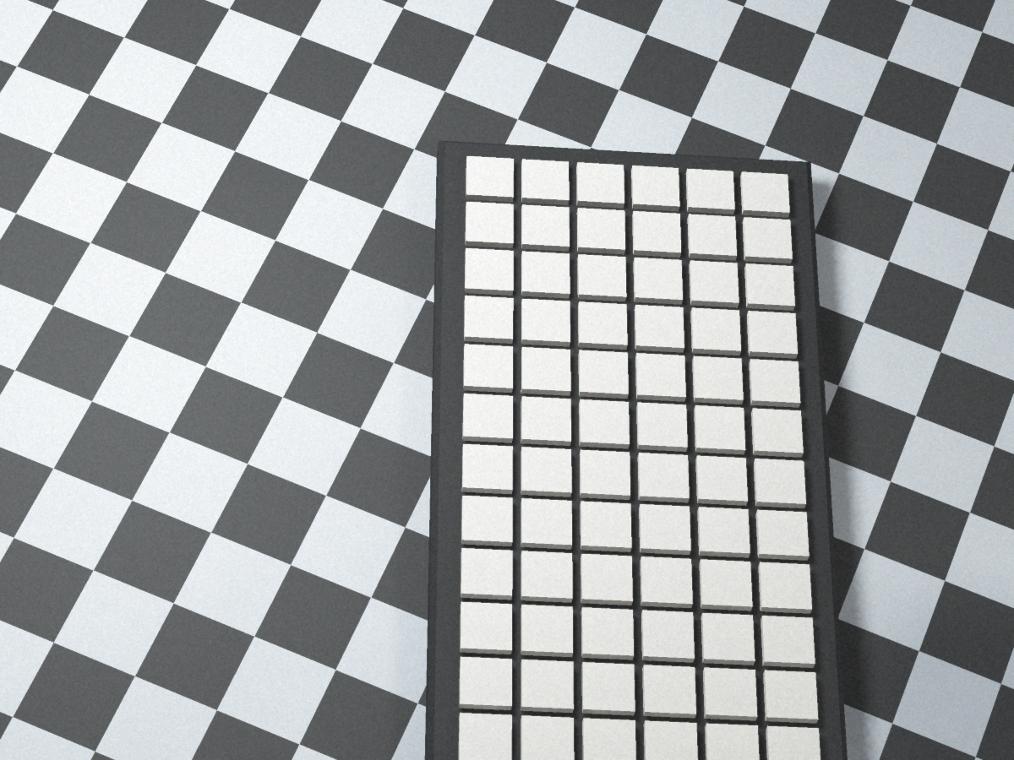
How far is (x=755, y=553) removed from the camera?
946mm

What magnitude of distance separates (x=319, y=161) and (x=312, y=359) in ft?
0.265

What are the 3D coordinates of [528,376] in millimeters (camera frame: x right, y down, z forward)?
(7, -1, 969)

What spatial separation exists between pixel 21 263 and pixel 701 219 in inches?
9.06

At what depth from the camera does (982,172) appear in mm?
1051

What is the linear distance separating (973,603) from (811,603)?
0.061 metres

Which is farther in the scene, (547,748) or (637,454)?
(637,454)

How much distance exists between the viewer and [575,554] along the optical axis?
0.940 meters

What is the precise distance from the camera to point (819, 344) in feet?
3.250

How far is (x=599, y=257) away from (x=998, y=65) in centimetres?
18.4

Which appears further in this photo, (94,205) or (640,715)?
(94,205)

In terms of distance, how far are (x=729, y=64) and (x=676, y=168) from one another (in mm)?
66

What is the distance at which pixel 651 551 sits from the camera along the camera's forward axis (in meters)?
0.942

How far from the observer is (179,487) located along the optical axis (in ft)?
3.132

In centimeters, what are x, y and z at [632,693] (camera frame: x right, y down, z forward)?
(3.9, 9.7, 91.3)

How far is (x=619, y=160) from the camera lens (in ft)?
3.351

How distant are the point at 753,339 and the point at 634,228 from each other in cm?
5.8

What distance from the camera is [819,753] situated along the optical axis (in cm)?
90.8

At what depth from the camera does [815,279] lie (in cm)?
100.4

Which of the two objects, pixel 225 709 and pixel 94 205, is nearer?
pixel 225 709

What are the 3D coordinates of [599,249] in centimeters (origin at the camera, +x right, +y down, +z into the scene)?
(3.1, -4.4, 99.9)
